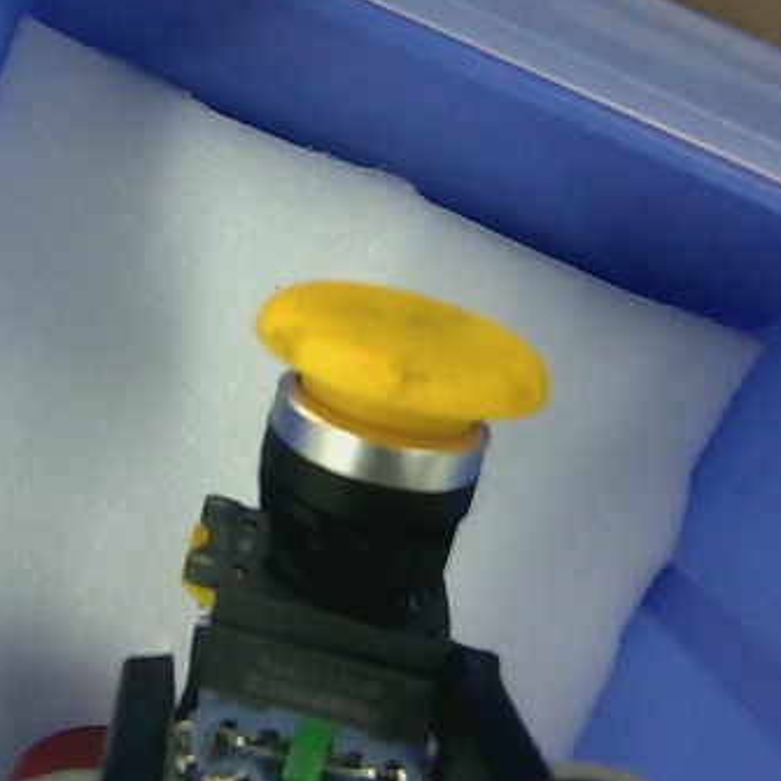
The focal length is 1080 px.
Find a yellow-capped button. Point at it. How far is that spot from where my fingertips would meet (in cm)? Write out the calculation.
Where the fingertips would meet: at (306, 724), depth ≈ 16.0 cm
Yellow-capped button: at (397, 367), depth ≈ 14.5 cm
Forward = object depth - fingertip depth = 14.5 - 16.0 = -1.5 cm
Right of the fingertips ≈ 1.1 cm
Down from the fingertips ≈ -5.4 cm
Straight-line distance = sqrt(forward^2 + right^2 + down^2) = sqrt((-1.5)^2 + 1.1^2 + (-5.4)^2) = 5.7 cm
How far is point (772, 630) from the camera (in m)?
0.21
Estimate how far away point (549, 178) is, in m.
0.22
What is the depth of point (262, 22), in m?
0.20
